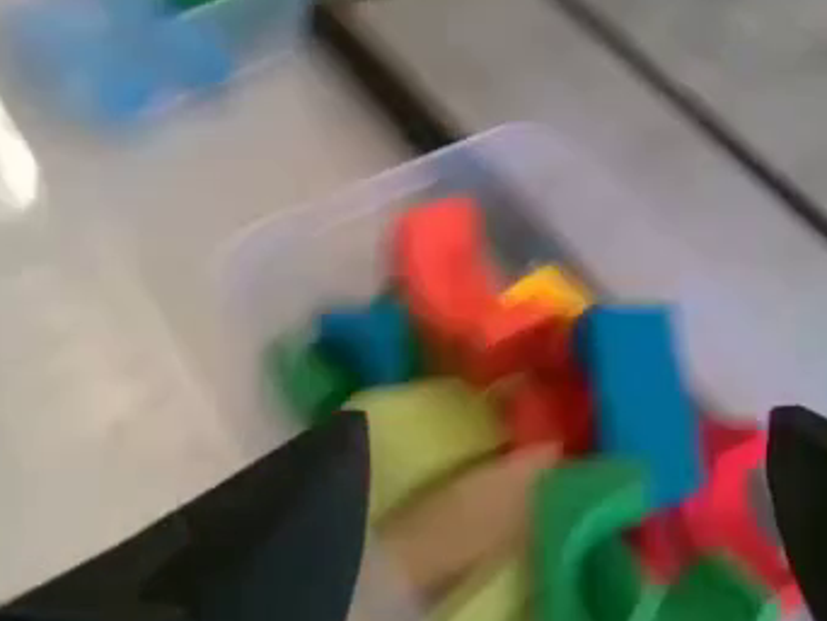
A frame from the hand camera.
Which way, and how far, should the hand shift sideways to be centered on the blue block at pixel column 622, row 337? (Unit: centimeters) A rough figure will do. Right by 3 centimetres.
Give me the fingertip distance to the green block at pixel column 434, row 428. (Unit: centimeters) A rough figure will do. 14 centimetres.
How much does the wrist need to advance for the fingertips to be even with the blue block at pixel column 622, row 337? (Unit: centimeters) A rough figure will do. 14 centimetres.
